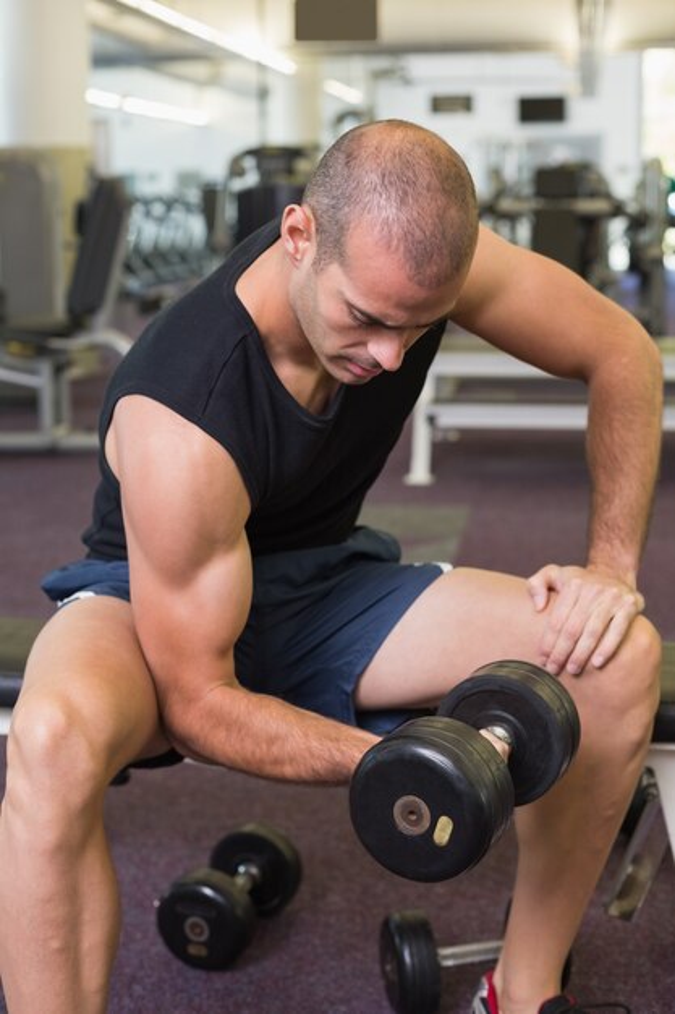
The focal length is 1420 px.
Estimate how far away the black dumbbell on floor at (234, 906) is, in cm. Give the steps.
Edges: (283, 836), (175, 957)
True size ≈ 19.6 cm
Size in the image = sqrt((283 - 175)^2 + (957 - 836)^2) = 162 px
Depth = focal length * true size / size in the image = 1420 * 19.6 / 162 = 171.8 cm
